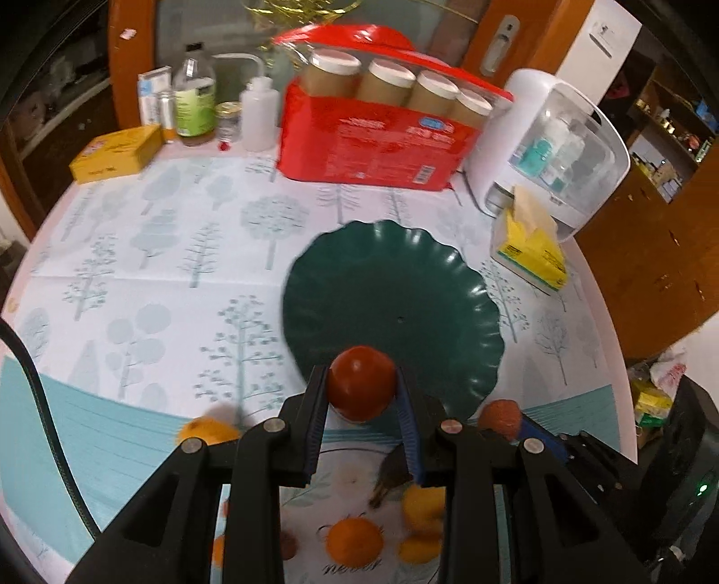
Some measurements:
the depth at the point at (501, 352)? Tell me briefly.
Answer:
About 27.2 cm.
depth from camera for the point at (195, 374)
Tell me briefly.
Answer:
It's about 21.4 cm away.
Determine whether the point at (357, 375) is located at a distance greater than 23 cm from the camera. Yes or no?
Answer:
no
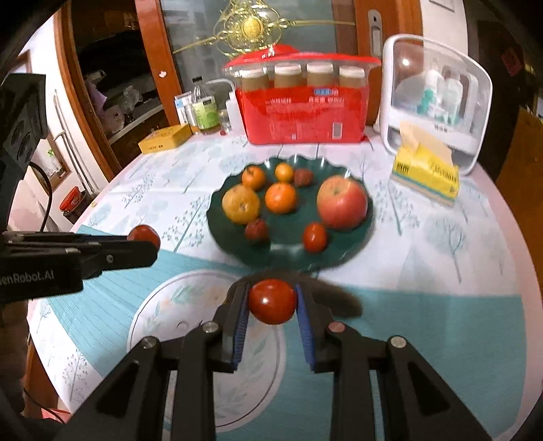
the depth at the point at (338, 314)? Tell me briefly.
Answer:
About 18.6 cm.
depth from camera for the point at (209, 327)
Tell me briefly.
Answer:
It's about 7.6 cm away.
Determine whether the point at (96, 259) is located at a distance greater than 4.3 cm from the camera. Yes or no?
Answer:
yes
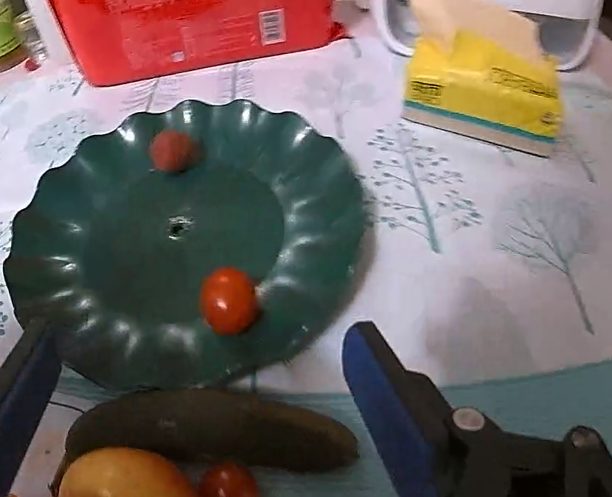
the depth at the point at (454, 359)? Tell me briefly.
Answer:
About 23.8 cm.
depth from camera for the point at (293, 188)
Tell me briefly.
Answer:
It's about 30.9 cm away.
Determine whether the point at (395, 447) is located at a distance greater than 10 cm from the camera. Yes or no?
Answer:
no
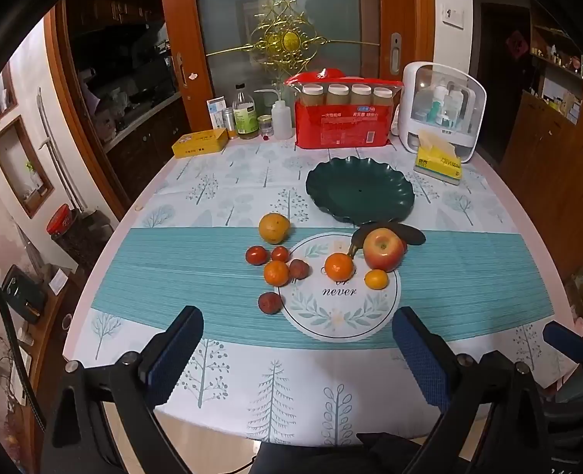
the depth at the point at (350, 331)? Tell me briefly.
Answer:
About 30.7 cm.
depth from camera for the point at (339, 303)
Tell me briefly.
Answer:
It's about 34.0 cm away.
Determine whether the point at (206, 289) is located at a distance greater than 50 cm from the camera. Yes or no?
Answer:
no
